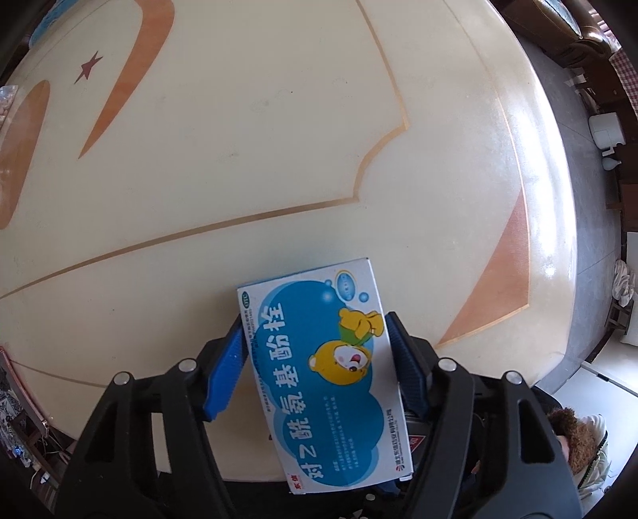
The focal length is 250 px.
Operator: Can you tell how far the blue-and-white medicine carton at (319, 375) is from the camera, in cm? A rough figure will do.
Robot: The blue-and-white medicine carton at (319, 375) sits about 9 centimeters away.
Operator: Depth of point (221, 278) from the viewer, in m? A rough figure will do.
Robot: 0.12 meters or so.
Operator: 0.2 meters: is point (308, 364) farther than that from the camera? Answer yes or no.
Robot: no
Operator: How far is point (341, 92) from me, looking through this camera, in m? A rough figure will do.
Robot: Point (341, 92) sits about 0.12 meters away.
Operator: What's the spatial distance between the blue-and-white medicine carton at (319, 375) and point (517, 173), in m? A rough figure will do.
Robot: Straight line: 0.19 meters.
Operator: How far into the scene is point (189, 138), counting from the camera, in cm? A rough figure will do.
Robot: 11 centimeters, roughly.
